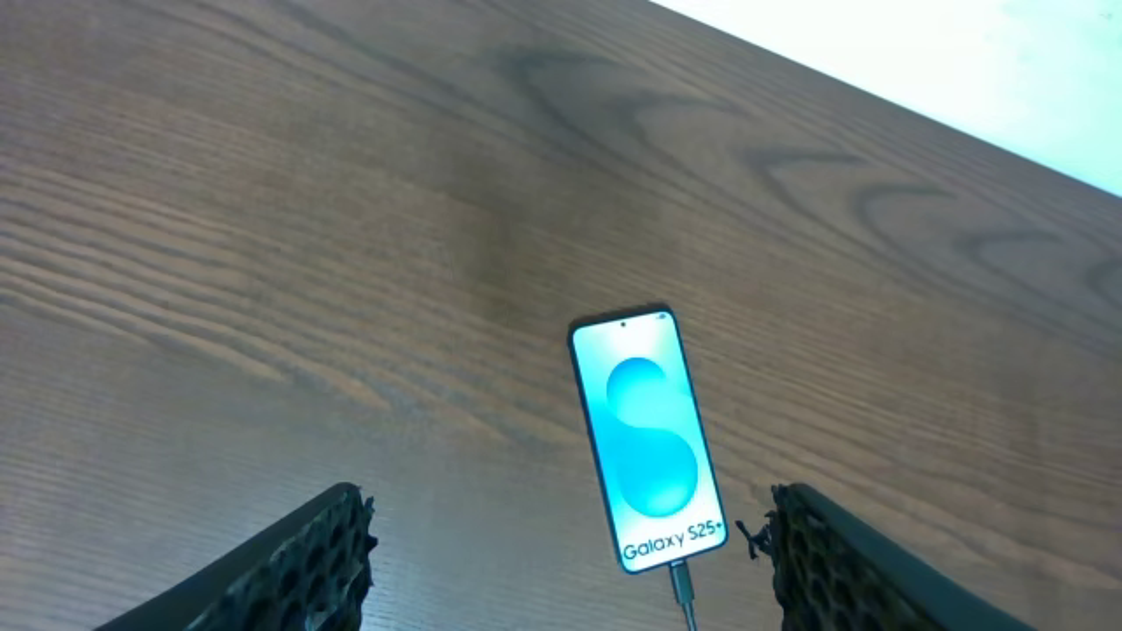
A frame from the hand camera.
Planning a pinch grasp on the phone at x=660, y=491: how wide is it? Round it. 7 cm
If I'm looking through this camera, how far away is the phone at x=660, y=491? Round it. 36 cm
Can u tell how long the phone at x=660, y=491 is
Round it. 16 cm
